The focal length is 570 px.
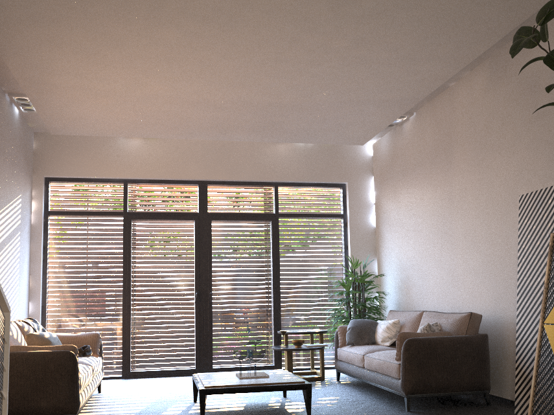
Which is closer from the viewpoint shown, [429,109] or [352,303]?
[429,109]

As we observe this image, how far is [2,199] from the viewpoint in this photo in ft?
21.6

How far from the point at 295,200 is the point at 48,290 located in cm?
390

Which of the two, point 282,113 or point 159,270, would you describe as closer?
point 282,113

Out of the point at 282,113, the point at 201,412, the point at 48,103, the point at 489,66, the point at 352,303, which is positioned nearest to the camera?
the point at 201,412

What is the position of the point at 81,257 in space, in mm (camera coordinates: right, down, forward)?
(-2836, 736, 8311)

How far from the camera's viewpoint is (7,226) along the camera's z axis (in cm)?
680

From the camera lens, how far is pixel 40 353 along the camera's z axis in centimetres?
476

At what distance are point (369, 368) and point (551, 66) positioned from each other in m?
3.75

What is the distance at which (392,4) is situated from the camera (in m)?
4.71

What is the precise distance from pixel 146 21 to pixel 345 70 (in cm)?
213

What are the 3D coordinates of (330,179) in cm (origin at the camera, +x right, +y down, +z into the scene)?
(84, -45, 909)

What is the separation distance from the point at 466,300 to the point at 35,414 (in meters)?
4.52

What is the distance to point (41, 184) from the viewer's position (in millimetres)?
8199

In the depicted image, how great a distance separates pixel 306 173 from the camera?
903 cm

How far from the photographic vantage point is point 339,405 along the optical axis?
5.71 m

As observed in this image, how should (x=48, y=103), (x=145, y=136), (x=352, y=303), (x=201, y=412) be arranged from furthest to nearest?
(x=352, y=303) → (x=145, y=136) → (x=48, y=103) → (x=201, y=412)

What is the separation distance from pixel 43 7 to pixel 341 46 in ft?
8.49

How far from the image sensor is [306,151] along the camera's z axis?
9.09 metres

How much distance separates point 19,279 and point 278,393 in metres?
3.64

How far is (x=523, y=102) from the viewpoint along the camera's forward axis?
18.0 ft

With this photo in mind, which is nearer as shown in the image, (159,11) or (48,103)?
(159,11)

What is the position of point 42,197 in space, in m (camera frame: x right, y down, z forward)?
(-3.34, -0.14, 8.17)
